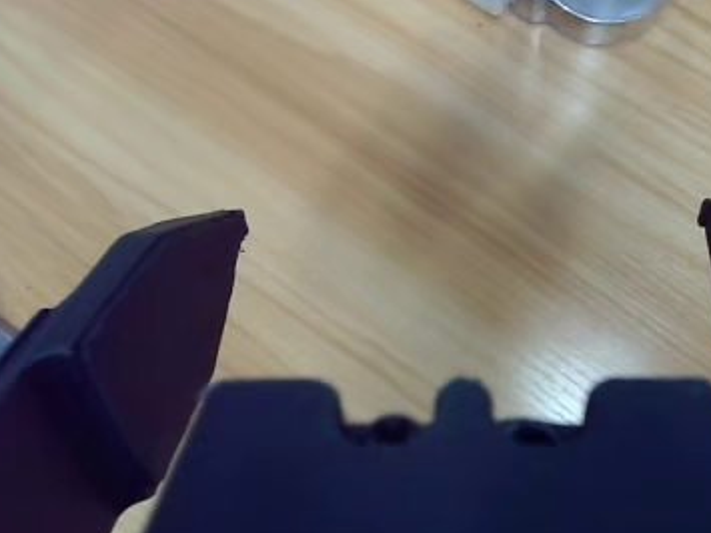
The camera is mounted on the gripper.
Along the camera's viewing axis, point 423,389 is 29 cm out.
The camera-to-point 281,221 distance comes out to 31 cm.
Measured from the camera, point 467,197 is 29 cm away.
